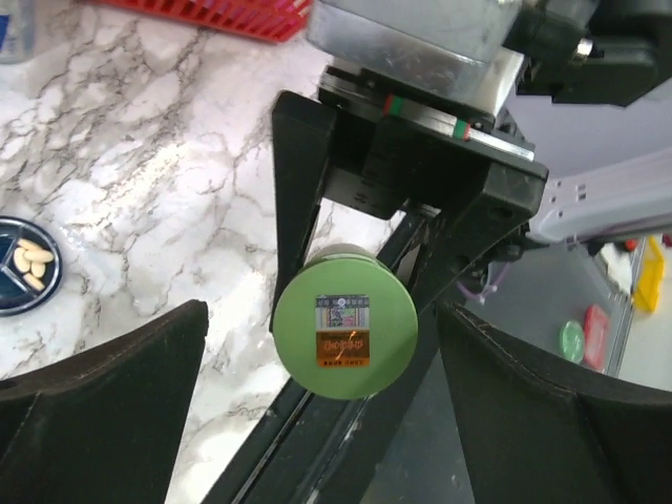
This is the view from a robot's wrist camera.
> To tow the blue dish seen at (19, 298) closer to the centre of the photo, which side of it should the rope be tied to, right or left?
right
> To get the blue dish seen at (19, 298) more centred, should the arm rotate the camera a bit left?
yes
